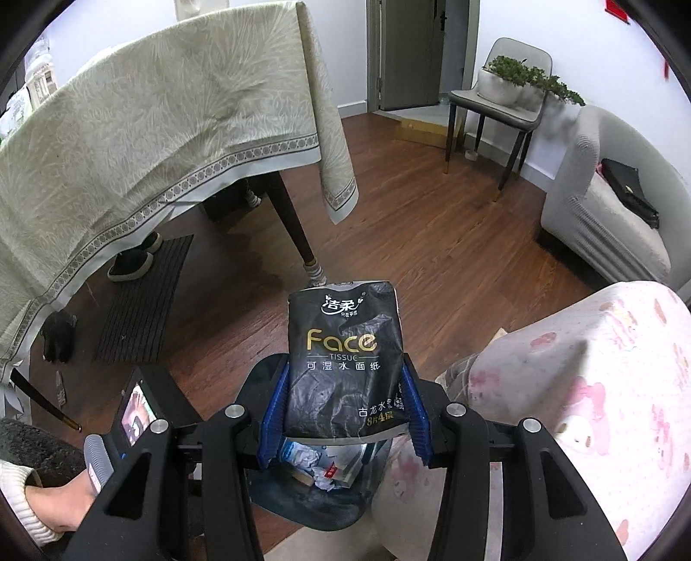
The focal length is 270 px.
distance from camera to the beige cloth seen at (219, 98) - 25.7 centimeters
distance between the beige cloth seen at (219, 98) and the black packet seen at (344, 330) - 35.4 centimeters
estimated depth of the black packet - 11.6 centimeters
